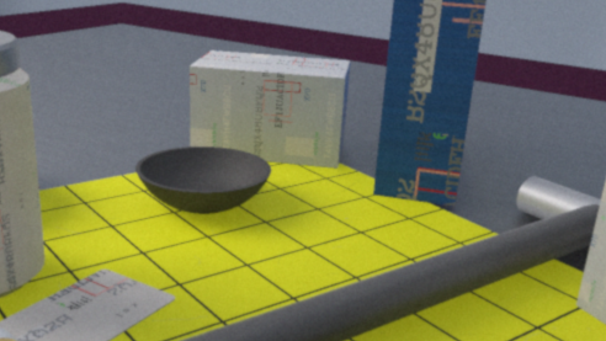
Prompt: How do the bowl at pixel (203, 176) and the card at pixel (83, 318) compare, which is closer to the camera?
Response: card

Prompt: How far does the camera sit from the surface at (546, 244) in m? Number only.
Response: 0.424

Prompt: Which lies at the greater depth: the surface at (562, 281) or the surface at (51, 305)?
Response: surface at (562, 281)

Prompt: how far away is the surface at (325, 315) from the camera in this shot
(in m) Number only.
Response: 0.326

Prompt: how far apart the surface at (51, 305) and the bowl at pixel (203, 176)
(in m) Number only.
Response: 0.190

